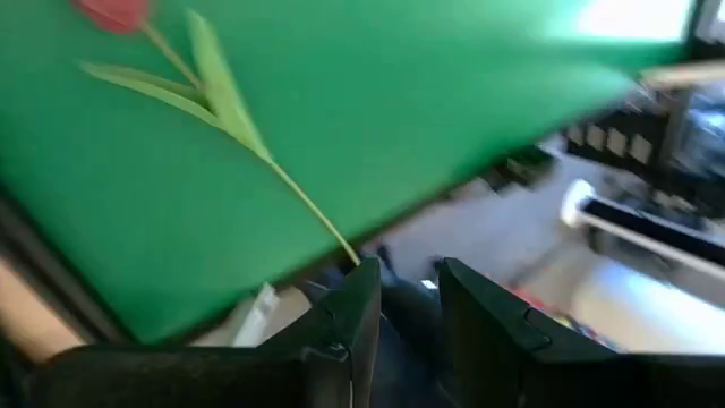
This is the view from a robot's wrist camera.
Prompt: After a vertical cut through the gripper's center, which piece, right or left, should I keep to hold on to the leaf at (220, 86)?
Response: left

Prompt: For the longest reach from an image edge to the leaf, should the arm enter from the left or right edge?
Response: right

